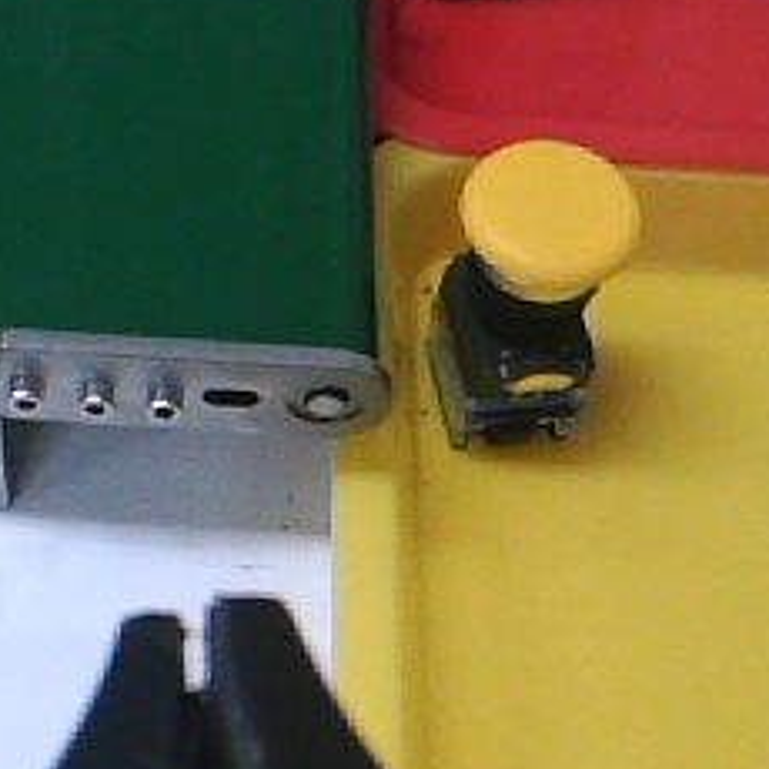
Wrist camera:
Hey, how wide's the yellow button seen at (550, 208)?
Probably around 3.6 centimeters.
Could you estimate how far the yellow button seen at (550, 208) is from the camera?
It's about 34.6 centimeters away.
